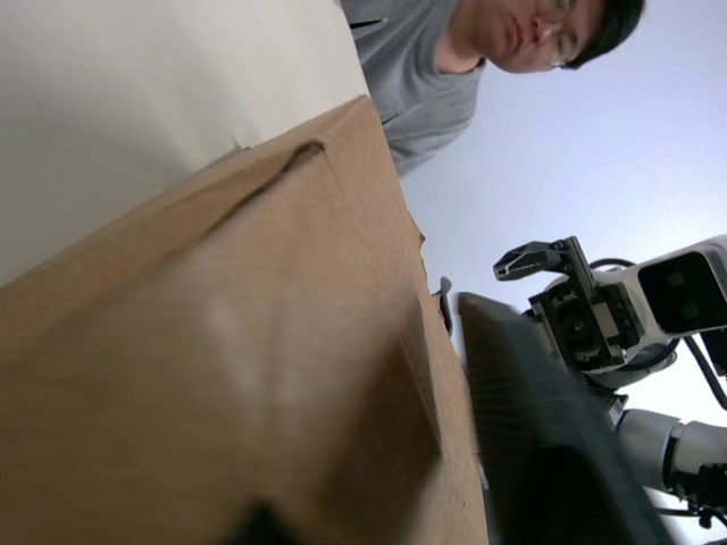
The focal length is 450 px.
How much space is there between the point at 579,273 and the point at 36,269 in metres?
0.259

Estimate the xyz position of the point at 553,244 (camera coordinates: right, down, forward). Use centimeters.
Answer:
(11.6, -1.5, 27.0)

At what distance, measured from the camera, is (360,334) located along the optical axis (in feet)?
0.223

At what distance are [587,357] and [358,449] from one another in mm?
236

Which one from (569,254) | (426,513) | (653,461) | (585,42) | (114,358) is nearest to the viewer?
(114,358)

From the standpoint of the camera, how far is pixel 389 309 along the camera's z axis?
79 millimetres

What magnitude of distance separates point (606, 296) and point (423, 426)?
0.212 m

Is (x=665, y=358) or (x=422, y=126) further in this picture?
(x=422, y=126)

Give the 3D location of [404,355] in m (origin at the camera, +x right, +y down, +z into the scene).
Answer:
(0.008, 0.016, 0.081)

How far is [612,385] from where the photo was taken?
13.89 inches

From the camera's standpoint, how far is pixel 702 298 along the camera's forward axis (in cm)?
22.0

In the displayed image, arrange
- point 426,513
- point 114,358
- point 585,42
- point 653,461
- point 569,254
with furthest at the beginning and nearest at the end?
point 585,42 → point 653,461 → point 569,254 → point 426,513 → point 114,358

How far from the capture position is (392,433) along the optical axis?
7.1cm

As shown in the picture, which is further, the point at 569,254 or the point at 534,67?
the point at 534,67

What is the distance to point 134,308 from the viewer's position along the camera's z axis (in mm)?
55

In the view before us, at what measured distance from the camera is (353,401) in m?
0.063

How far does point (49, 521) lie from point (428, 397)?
0.201ft

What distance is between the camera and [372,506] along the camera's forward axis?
6.2cm

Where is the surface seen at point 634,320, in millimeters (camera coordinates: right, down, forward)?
(150, 28, 244)

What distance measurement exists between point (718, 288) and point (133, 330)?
25.7 centimetres

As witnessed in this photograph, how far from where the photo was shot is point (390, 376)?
7.4 cm
